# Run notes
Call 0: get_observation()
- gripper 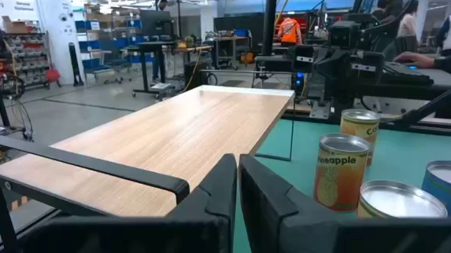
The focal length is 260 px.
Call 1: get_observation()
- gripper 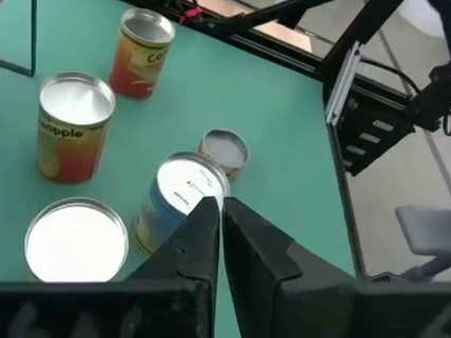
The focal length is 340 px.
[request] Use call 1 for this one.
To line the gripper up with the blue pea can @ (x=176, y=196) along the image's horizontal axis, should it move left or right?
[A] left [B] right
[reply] [A]
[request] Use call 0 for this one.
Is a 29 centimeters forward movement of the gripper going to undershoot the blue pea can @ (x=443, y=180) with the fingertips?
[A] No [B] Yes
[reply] [A]
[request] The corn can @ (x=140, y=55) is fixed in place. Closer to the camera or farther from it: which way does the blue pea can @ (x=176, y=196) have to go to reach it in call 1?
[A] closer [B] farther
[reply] [B]
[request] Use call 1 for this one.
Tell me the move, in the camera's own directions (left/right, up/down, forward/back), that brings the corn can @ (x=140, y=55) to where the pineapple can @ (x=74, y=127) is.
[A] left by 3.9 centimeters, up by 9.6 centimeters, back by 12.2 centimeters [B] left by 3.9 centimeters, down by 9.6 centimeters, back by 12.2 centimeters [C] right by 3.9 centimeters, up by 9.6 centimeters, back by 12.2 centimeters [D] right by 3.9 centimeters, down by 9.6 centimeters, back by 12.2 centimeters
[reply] [B]
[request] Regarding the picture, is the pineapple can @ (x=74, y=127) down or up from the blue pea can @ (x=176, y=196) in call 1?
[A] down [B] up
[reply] [B]
